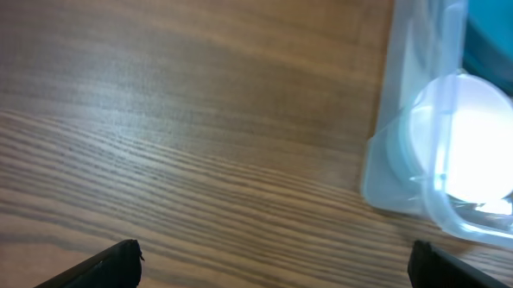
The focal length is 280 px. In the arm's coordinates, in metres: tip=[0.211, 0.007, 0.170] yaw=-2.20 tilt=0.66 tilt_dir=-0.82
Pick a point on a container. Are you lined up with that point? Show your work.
Container: at (507, 220)
Where the gripper would land if it went straight down: (248, 224)
Gap right in the picture: about 0.288 m
Gap up in the picture: about 0.004 m
Picture right, in the arm's axes = (cos(yaw), sin(yaw)) = (cos(-2.20), sin(-2.20)) = (-0.589, -0.808)
Picture up, in the arm's axes = (-sin(yaw), cos(yaw)) = (0.808, -0.589)
Move = gap right * picture right + gap up * picture up = 0.288 * (-0.589, -0.808) + 0.004 * (0.808, -0.589) = (-0.166, -0.235) m
New position = tip + move = (0.211, 0.007) + (-0.166, -0.235) = (0.045, -0.228) m
Distance to move = sqrt((-0.166)^2 + (-0.235)^2) = 0.288 m
Lined up (within 0.02 m)? 0.288 >= 0.02, so no
